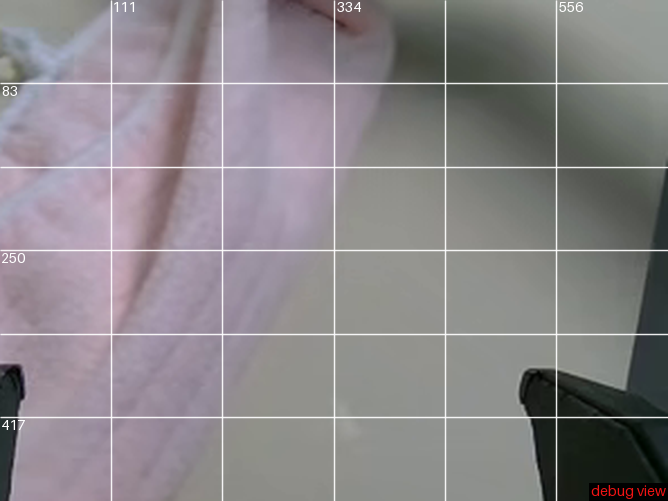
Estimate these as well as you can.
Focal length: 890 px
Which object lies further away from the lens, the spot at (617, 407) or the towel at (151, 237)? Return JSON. {"estimate": "towel at (151, 237)"}
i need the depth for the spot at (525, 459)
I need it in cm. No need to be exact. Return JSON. {"estimate_cm": 25}
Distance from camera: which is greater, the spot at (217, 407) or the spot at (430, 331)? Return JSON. {"estimate": "spot at (430, 331)"}
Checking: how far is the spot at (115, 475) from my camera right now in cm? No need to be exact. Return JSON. {"estimate_cm": 21}
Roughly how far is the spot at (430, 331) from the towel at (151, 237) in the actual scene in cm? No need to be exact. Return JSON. {"estimate_cm": 9}
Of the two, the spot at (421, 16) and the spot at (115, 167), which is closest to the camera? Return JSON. {"estimate": "spot at (115, 167)"}
